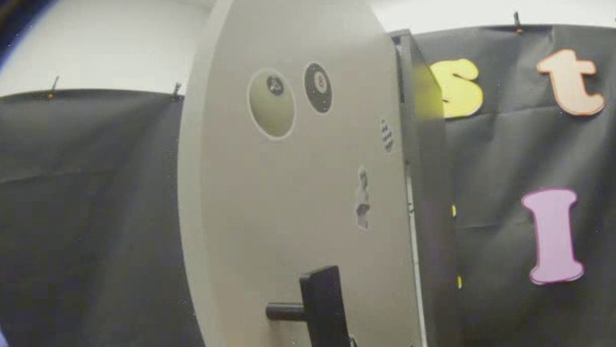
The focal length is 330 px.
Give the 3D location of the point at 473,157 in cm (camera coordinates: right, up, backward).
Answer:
(50.4, 7.4, -95.6)

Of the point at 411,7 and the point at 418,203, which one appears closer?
the point at 418,203

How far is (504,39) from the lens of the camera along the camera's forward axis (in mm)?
977

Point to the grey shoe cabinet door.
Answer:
[291,262]

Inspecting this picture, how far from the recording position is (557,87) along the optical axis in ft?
2.753

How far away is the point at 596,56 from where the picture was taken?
2.545 ft

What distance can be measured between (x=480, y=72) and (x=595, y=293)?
0.919m

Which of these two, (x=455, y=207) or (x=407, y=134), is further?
(x=455, y=207)

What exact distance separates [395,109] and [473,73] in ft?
2.385

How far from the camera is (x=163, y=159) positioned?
1.425 metres

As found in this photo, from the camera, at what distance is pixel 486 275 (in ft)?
2.799

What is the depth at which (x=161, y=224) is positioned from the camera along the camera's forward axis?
1.338m

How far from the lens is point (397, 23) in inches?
49.27

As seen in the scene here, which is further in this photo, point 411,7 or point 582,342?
point 411,7

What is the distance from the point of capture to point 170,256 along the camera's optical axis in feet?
4.326

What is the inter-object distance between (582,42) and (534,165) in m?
0.596

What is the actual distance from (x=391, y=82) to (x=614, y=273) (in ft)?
2.941

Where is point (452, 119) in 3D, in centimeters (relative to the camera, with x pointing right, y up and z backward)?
(45.1, 21.9, -102.2)
